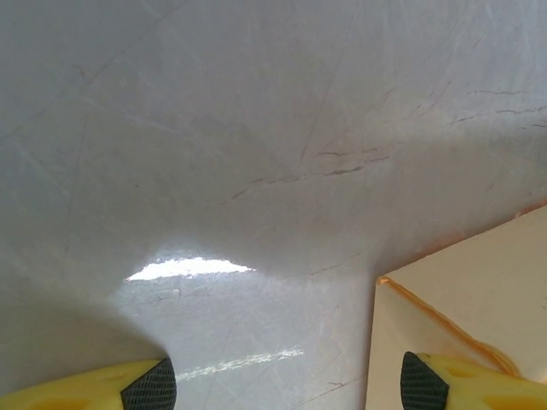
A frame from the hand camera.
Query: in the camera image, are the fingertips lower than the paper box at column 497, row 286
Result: Yes.
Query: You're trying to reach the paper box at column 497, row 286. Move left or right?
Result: In this image, the paper box at column 497, row 286 sits on the gripper's right.
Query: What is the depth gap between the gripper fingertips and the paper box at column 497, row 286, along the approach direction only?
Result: In the pointing direction, the distance still to close between the jaws and the paper box at column 497, row 286 is 1.5cm.
